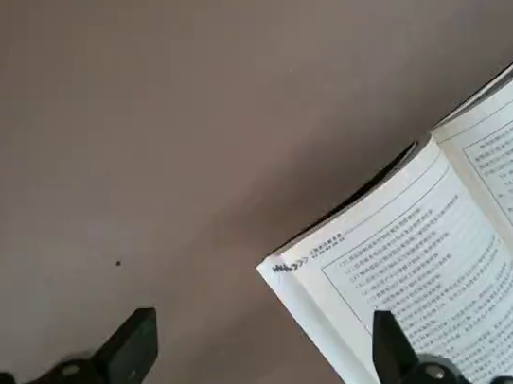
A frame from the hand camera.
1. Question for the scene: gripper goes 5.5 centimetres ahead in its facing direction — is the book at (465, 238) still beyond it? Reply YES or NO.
YES
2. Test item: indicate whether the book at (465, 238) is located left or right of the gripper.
Right
